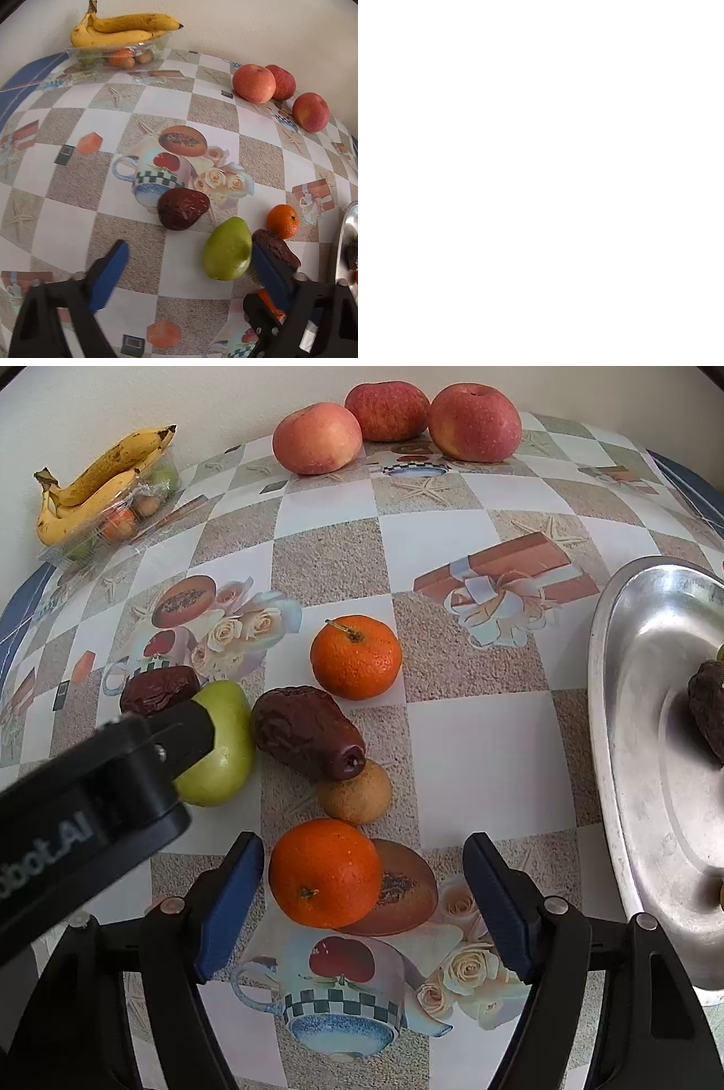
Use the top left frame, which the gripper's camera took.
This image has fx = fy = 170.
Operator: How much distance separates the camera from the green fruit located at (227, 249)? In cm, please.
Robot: 10.8 centimetres
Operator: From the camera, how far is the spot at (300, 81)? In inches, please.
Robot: 11.5 inches
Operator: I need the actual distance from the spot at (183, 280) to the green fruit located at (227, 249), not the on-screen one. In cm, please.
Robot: 4.9 centimetres
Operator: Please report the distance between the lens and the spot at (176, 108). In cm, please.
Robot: 20.0 centimetres
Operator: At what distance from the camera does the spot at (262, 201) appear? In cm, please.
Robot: 16.5 centimetres
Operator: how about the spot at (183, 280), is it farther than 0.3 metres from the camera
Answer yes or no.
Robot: no
